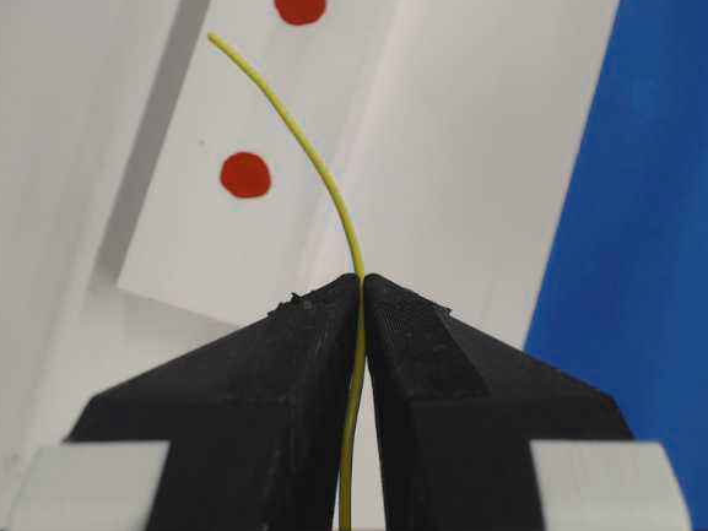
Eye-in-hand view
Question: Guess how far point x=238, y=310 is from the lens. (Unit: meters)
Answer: 0.25 meters

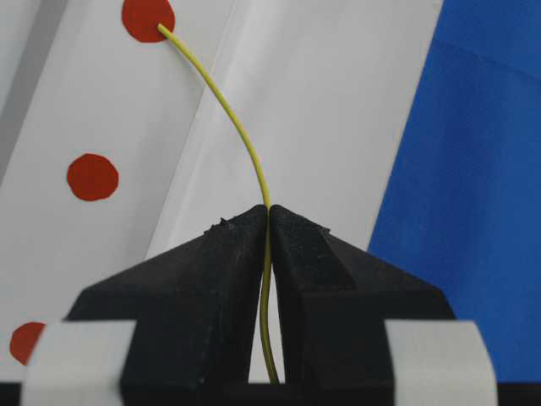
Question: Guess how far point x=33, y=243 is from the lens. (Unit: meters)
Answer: 0.18 meters

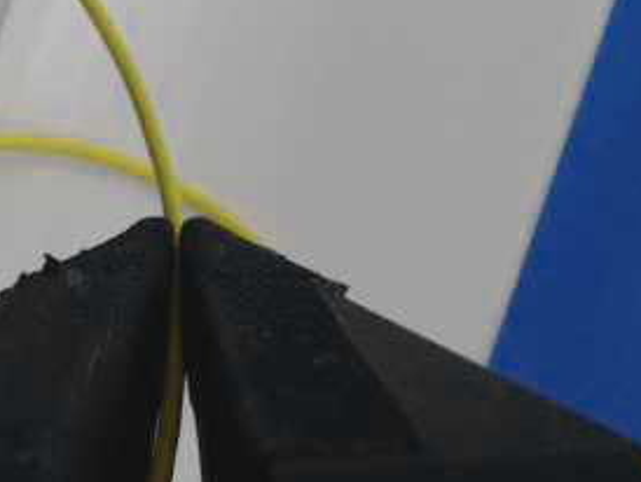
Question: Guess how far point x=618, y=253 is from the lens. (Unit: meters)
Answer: 0.24 meters

